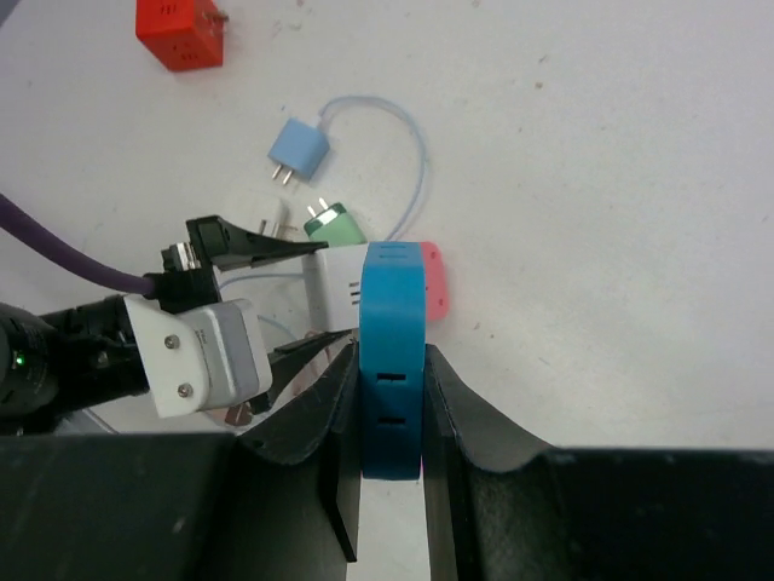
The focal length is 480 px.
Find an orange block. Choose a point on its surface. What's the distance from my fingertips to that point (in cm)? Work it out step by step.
Where the fingertips would meet: pixel (392, 355), depth ~ 14.9 cm
Orange block: pixel (182, 30), depth ~ 43.8 cm
Forward = object depth - fingertip depth = 43.8 - 14.9 = 28.9 cm
Right of the fingertips ~ -19.9 cm
Down from the fingertips ~ -26.7 cm
Distance = sqrt(forward**2 + right**2 + down**2) = sqrt(28.9**2 + (-19.9)**2 + (-26.7)**2) = 44.1 cm
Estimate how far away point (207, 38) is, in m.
0.460
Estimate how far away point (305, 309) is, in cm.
43.8
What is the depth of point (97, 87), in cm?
50.7
